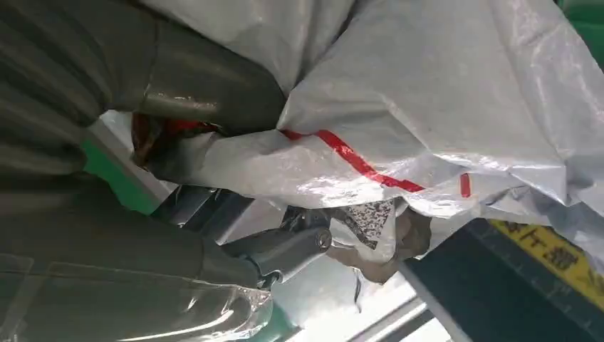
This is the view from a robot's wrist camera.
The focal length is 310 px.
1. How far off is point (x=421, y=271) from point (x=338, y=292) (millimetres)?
Around 329 mm, point to point.
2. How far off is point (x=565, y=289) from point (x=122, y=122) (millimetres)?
Around 293 mm, point to point.
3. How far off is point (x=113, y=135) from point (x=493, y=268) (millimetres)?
Around 270 mm, point to point.
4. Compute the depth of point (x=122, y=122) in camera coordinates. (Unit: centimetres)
Looks like 20.6 cm.
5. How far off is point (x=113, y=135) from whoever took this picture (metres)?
Looks like 0.211 m.
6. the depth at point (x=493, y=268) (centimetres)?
Depth: 20.0 cm.
